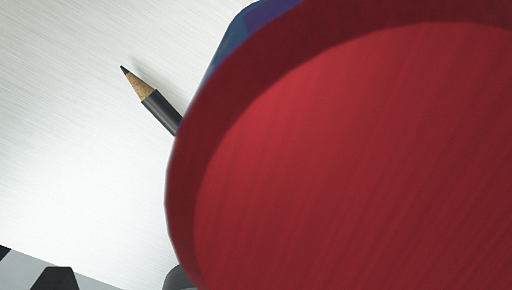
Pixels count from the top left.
Input: left or right of the gripper, the can @ (x=349, y=150)?
Output: right
Input: Where does the surface at (x=46, y=45) sit relative to the end effector, in its frame, along all three axes?
Output: left by 9.5 cm / up by 5.5 cm / forward by 9.5 cm
Input: Find the left/right offset of the surface at (x=10, y=194) relative to the tips of the gripper.
Output: left by 14.1 cm
Input: Work out how far left or right the surface at (x=46, y=252) is from the claw.
Output: left by 13.3 cm
Input: Which vertical way does the arm shift, in its camera's picture, to aim straight at the can @ (x=349, y=150)?
Output: up
Input: Tell me how much farther the gripper must advance to line up with the surface at (x=10, y=194).
Output: 9.0 cm
